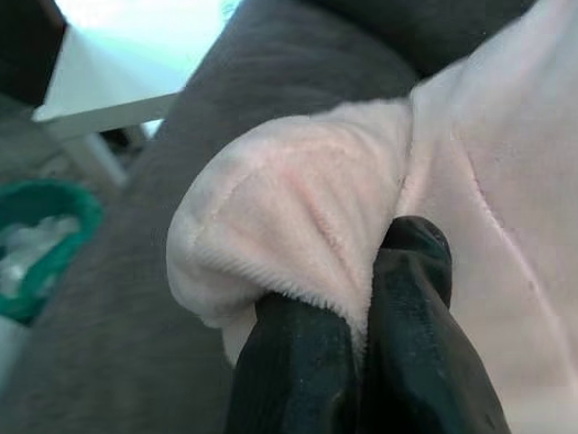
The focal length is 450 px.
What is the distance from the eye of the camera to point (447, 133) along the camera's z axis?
0.109 metres

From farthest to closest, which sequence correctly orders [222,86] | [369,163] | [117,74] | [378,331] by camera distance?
[117,74] > [222,86] > [369,163] > [378,331]

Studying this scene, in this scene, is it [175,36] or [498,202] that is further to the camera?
[175,36]

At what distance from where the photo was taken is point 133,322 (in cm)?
25.4

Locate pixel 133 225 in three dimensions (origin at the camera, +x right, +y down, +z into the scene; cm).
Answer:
(-10.4, 0.5, 30.7)

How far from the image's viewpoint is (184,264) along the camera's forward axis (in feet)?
0.247

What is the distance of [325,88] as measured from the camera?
0.402 meters

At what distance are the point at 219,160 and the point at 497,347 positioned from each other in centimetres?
6.2

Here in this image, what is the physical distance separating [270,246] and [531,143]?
0.235 feet

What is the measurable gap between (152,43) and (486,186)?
2.918ft

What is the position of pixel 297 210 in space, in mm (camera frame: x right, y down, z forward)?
(1, -1, 70)

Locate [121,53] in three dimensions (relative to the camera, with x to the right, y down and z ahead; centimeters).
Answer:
(-31.5, -30.9, 86.8)

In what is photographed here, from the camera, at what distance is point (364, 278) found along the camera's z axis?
68mm

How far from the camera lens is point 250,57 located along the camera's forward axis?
1.416 feet

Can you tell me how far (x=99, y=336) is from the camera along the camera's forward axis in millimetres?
252

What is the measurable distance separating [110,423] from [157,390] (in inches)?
1.01

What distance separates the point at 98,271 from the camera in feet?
0.937

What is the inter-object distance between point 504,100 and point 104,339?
0.230 metres

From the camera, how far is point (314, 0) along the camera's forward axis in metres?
0.473

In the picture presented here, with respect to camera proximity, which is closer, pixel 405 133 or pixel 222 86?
pixel 405 133

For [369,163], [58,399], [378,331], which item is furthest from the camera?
[58,399]

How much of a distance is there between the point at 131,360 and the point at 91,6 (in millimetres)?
975
